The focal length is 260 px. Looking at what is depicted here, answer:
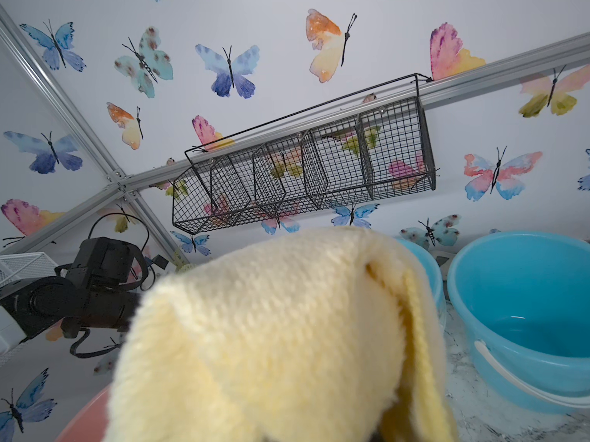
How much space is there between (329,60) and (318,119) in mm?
104

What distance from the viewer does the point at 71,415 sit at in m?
0.680

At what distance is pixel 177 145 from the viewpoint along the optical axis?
0.706 meters

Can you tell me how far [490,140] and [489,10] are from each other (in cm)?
21.0

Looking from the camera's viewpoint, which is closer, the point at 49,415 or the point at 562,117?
the point at 562,117

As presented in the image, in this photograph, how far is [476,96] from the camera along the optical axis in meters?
0.452

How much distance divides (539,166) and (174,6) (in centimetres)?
79.2

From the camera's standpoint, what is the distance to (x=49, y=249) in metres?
0.676

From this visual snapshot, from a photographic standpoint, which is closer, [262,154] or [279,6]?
[279,6]

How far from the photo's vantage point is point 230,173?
691 mm

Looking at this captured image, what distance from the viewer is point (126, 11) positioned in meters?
0.565

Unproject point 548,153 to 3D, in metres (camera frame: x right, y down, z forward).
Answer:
(0.506, -0.125, 0.460)

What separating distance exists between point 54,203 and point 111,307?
45.7 cm

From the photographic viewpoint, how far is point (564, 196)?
48.9cm

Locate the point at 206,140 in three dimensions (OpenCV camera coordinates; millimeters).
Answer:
(-217, -187, 674)

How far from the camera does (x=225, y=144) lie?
2.169 ft

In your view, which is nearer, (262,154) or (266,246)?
(266,246)
